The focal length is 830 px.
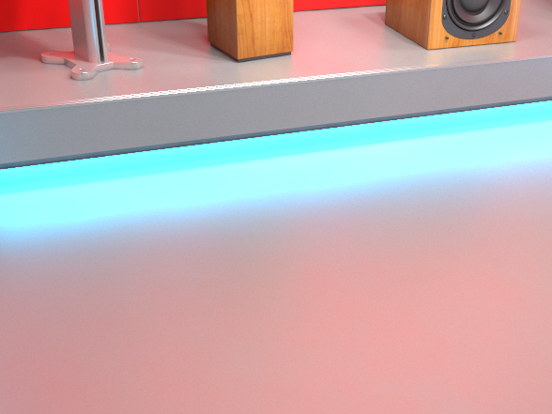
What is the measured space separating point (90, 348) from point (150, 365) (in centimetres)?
15

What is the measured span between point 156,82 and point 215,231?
57 cm

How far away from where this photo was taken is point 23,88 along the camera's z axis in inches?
97.2

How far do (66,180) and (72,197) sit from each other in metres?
0.12

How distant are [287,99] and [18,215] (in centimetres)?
84

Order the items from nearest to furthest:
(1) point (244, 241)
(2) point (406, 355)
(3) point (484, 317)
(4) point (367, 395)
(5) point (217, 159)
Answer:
(4) point (367, 395) → (2) point (406, 355) → (3) point (484, 317) → (1) point (244, 241) → (5) point (217, 159)

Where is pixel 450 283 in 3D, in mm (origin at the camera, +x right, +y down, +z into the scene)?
(420, 186, 1980)

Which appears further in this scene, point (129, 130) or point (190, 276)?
point (129, 130)

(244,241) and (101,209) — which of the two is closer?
(244,241)

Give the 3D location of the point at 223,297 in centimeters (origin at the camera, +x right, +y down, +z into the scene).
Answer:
(-12, 21, 194)

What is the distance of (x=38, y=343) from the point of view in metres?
1.80

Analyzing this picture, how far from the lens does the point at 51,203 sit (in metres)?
2.38

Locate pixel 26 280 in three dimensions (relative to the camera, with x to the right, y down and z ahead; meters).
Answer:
(-0.58, 0.17, 2.02)

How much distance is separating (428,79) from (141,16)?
111 cm

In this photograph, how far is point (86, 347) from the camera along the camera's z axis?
1781 mm

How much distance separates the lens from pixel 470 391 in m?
1.63

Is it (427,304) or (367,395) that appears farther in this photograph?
(427,304)

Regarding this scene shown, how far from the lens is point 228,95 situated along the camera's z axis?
2490 mm

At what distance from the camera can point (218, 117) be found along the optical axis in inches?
98.9

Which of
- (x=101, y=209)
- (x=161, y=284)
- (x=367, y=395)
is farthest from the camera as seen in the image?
(x=101, y=209)

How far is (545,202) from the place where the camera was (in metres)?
2.36

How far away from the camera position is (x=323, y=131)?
9.32 ft

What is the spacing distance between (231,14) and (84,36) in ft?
1.48
